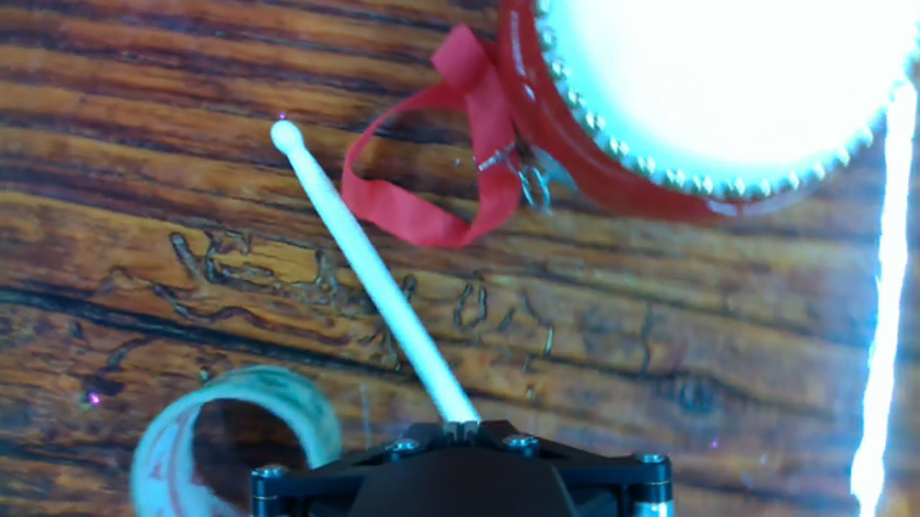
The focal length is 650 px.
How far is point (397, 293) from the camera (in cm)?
36.0
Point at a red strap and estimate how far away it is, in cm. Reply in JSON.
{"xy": [381, 203], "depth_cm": 35.4}
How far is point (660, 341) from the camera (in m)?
0.38
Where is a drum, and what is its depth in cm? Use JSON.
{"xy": [697, 105], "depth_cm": 26.3}
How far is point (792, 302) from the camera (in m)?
0.39
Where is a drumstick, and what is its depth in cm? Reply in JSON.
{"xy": [452, 401], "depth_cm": 36.2}
